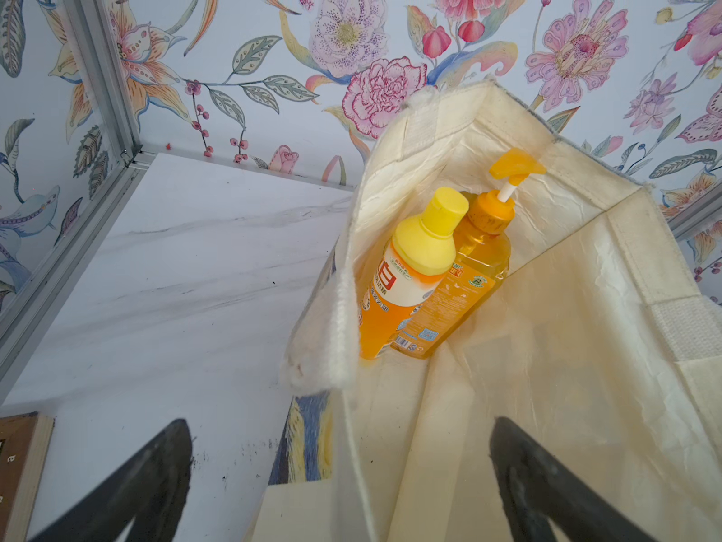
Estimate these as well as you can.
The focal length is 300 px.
**how far away is the spot at pixel [550, 257] from the spot at pixel [552, 513]
Give it in meters. Return JSON.**
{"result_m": 0.262}

**the depth at the spot at pixel [64, 438], in meters? Return JSON.**
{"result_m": 0.264}

**Looking at this photo, what's the depth of the spot at pixel [45, 163], in meters? Return JSON.**
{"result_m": 0.371}

